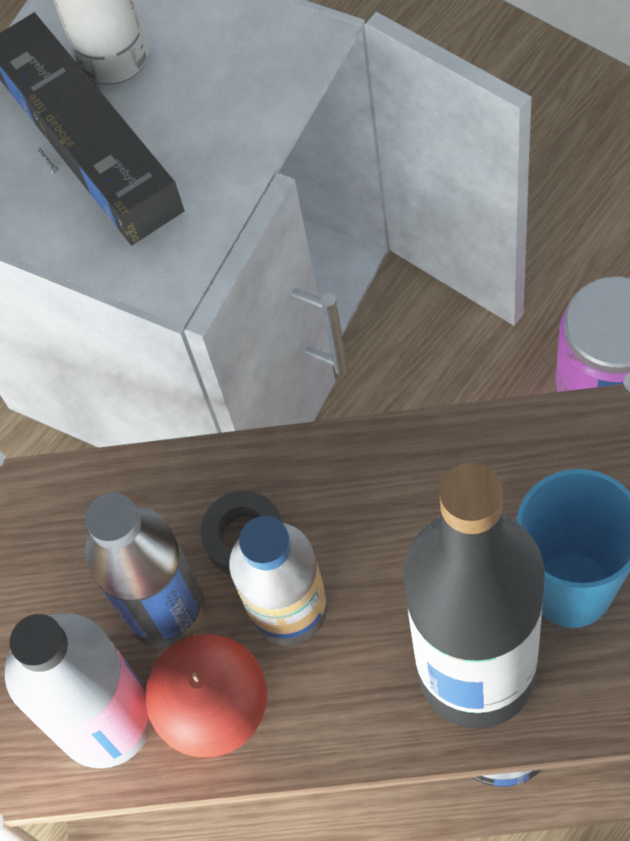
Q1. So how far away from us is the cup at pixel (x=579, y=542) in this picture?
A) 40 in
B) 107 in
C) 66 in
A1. A

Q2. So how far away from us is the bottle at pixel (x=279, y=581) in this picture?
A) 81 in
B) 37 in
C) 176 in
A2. B

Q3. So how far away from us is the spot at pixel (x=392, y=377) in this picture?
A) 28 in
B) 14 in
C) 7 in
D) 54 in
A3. D

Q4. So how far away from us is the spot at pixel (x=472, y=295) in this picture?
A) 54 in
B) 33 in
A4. A

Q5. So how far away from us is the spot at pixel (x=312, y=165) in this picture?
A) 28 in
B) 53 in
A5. B

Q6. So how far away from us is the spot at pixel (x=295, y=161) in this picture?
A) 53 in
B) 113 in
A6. A

